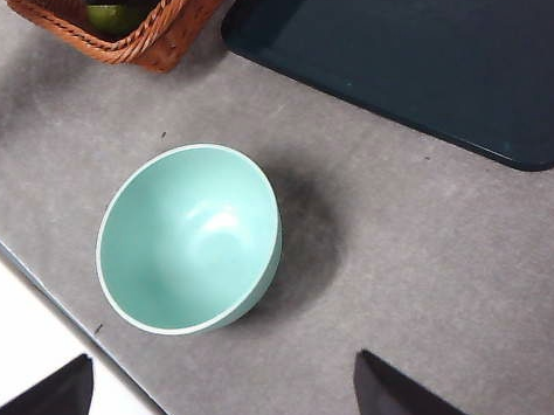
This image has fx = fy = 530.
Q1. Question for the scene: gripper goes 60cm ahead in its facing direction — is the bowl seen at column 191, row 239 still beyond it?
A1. nope

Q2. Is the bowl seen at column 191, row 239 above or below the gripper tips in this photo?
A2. above

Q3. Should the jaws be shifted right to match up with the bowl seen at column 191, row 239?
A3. nope

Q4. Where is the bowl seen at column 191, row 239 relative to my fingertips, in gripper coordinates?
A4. left by 2.2cm; down by 5.8cm; forward by 23.8cm

